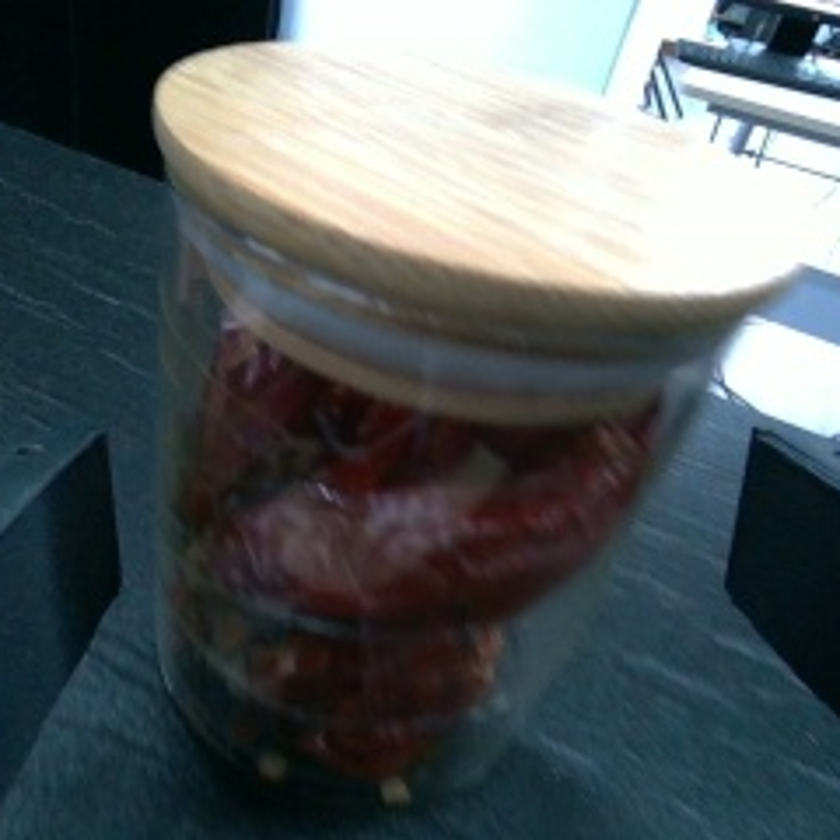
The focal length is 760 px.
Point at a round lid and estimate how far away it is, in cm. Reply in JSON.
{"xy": [530, 215], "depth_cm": 6.6}
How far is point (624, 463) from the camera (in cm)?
7.8
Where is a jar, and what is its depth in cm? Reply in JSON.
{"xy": [477, 264], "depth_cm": 5.7}
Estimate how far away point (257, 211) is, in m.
0.06
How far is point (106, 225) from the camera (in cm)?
23.1
